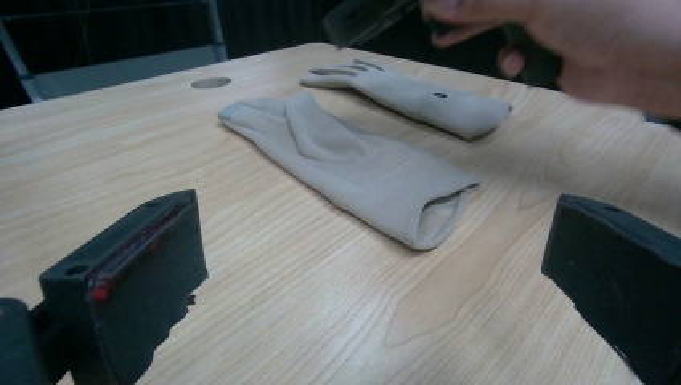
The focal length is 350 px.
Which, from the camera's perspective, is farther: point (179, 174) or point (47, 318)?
point (179, 174)

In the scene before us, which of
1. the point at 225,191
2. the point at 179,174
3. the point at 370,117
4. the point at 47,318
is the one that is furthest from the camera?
the point at 370,117

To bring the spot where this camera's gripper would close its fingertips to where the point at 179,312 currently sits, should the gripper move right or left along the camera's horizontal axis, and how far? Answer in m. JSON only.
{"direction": "left", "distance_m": 0.047}

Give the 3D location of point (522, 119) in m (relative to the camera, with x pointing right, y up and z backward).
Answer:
(0.170, 0.069, -0.324)

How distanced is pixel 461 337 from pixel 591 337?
2.11 inches

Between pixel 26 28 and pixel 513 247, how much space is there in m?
1.28

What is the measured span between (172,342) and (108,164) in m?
0.19

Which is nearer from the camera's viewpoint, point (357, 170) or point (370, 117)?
point (357, 170)

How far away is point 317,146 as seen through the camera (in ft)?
0.92

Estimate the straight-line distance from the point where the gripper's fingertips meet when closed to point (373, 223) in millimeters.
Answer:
93

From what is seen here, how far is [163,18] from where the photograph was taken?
3.519ft

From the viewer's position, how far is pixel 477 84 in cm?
41.2

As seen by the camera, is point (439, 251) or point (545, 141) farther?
point (545, 141)

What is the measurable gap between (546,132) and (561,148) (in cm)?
2.9

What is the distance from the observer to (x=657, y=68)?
164 millimetres

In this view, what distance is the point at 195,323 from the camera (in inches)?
5.96

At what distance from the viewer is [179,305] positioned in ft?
0.27

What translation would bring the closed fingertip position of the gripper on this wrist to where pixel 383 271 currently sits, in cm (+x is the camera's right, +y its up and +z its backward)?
(1.2, -3.2, -6.1)

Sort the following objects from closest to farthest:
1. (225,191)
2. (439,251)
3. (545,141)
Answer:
(439,251) < (225,191) < (545,141)

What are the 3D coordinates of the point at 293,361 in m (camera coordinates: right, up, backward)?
(-0.019, -0.067, -0.137)

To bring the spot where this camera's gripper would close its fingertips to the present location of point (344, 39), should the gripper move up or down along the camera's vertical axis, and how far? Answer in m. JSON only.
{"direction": "up", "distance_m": 0.109}

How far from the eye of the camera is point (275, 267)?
0.18 metres

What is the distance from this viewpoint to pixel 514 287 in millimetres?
164

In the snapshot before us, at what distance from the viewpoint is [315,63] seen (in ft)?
1.67

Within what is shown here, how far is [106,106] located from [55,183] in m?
0.17

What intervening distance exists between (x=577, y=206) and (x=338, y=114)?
0.28m

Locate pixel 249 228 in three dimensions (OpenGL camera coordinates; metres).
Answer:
(-0.053, -0.021, -0.204)
